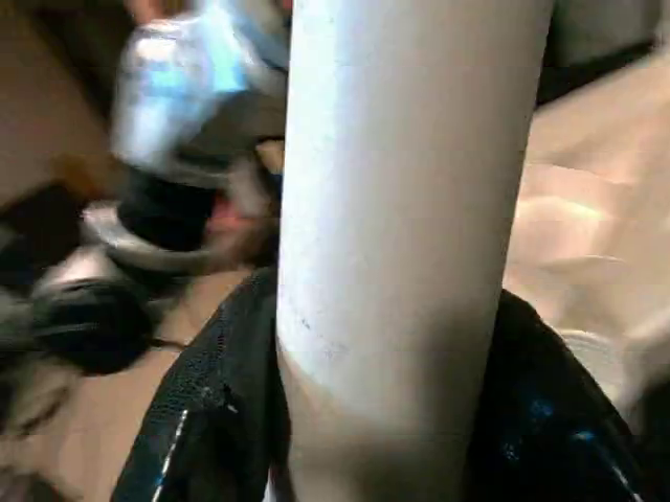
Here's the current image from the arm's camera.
the leg at <403, 209> range from camera ... 0.060m
the spot at pixel <344, 315> z-depth ... 0.067m
the leg at <403, 209> / the spot at pixel <601, 412> distance ... 0.043m
measured depth of the spot at pixel <422, 445> ... 0.072m
the spot at pixel <401, 341> depth value ... 0.066m
the spot at pixel <403, 106> distance from viewpoint ... 0.057m
the spot at pixel <373, 205> depth ... 0.061m
camera-to-spot at pixel <601, 412> distance ... 0.062m
